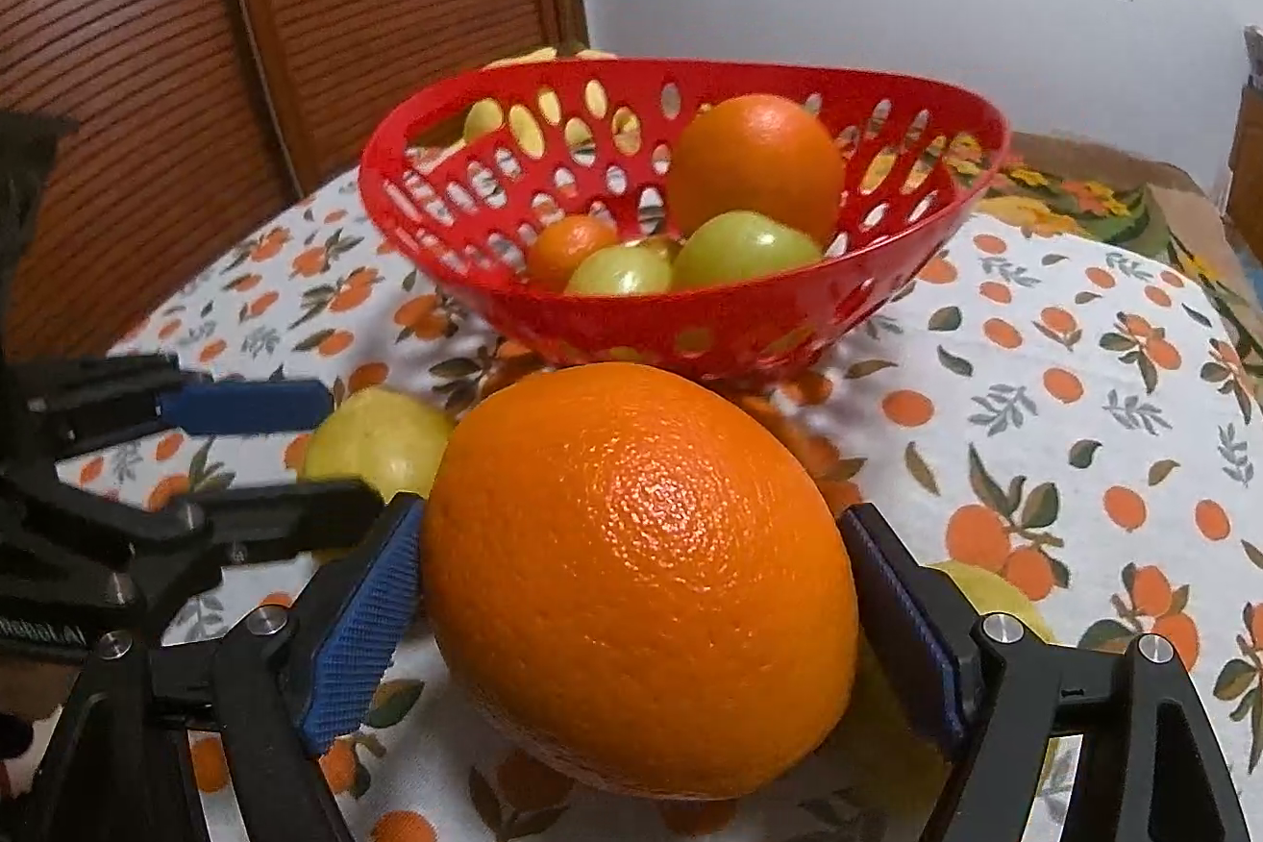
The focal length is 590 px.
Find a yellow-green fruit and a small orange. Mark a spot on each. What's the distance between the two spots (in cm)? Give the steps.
Yellow-green fruit: at (385, 438), depth ≈ 15.2 cm
Small orange: at (758, 152), depth ≈ 22.5 cm
Difference in the image plane ≈ 15.6 cm
Depth difference = 22.5 - 15.2 = 7.3 cm
Total distance = √(difference in the image plane² + depth difference²) = √(15.6² + 7.3²) = 17.2 cm
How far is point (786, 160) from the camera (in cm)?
22.4
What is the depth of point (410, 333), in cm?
28.7
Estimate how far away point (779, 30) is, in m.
1.880
